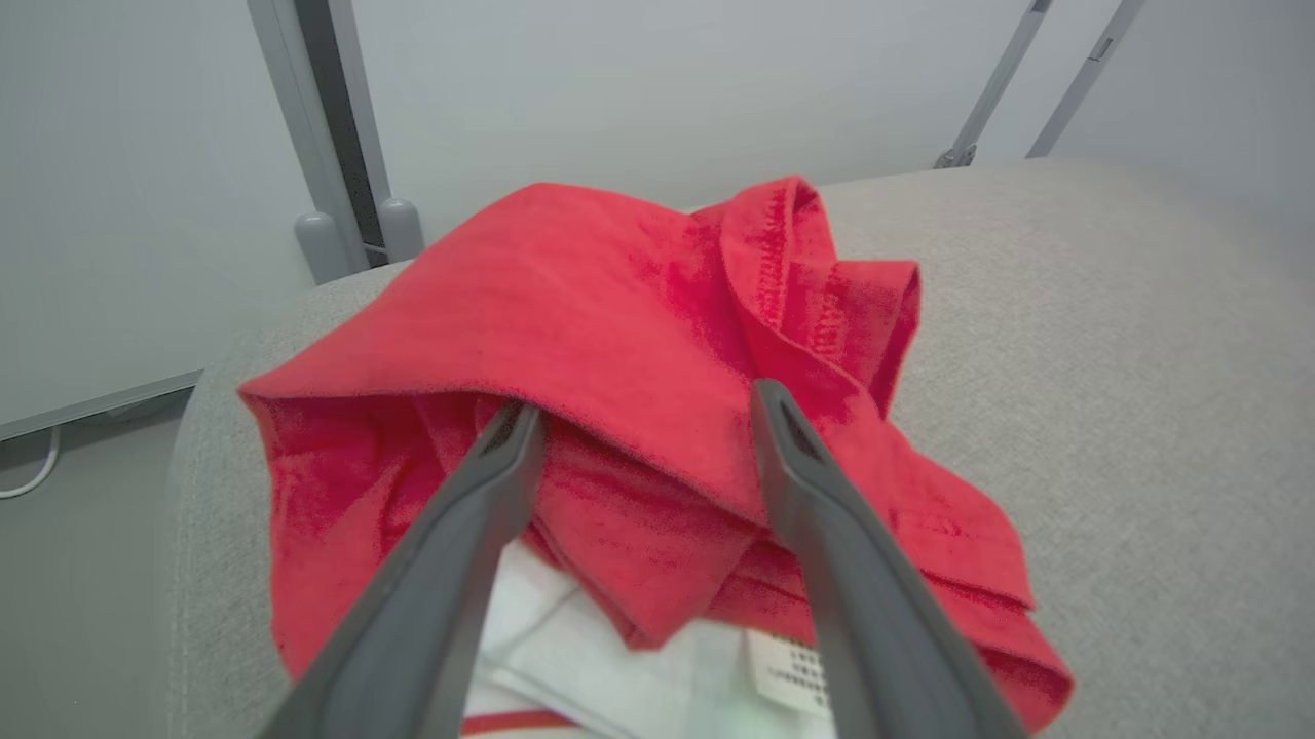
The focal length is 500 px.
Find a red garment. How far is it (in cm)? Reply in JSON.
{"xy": [604, 306], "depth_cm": 11.9}
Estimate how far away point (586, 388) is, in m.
0.10
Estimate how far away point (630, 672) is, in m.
0.10
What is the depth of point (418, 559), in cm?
6.5
